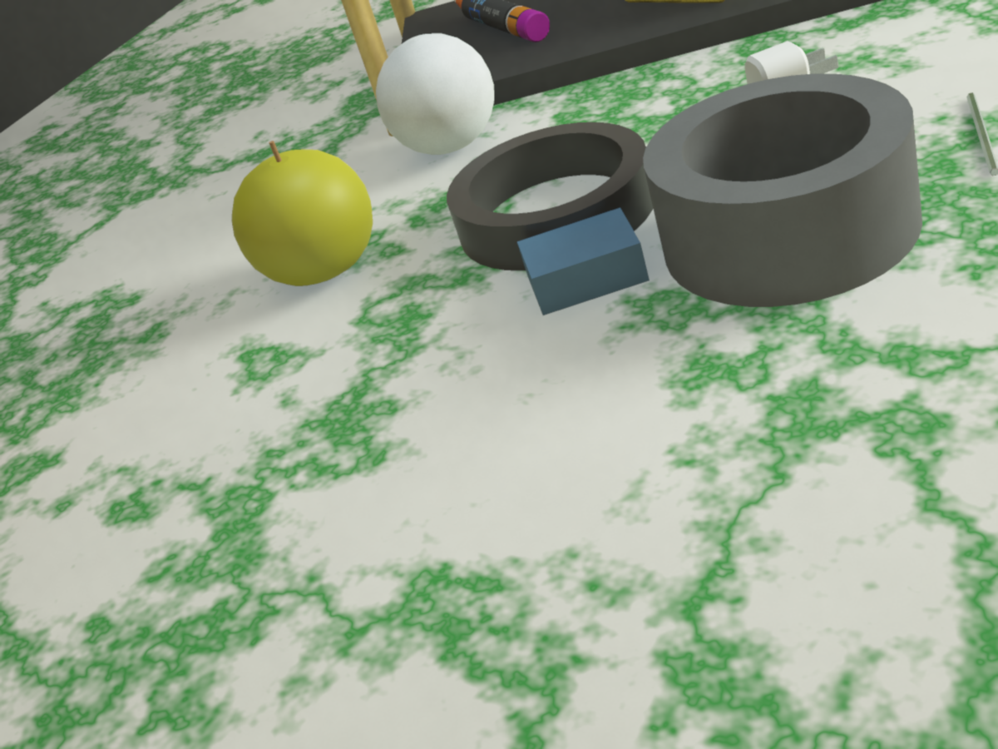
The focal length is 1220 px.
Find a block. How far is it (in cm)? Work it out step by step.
Position in the image: (583, 261)
Endpoints: (529, 279), (640, 242)
Size in pixels = √((640 − 529)² + (279 − 242)²) = 117 px
Actual size ≈ 4.9 cm
Depth = focal length × actual size / size in pixels = 1220 × 4.9 / 117 = 51.1 cm
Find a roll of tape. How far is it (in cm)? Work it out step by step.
Position in the image: (792, 216)
Endpoints: (655, 216), (917, 165)
Size in pixels = √((917 − 655)² + (216 − 165)²) = 267 px
Actual size ≈ 10.3 cm
Depth = focal length × actual size / size in pixels = 1220 × 10.3 / 267 = 47.1 cm
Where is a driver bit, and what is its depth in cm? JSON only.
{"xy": [982, 134], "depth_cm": 54.0}
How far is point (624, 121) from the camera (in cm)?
65.9
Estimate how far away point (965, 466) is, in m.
0.388
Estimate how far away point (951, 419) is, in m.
0.406
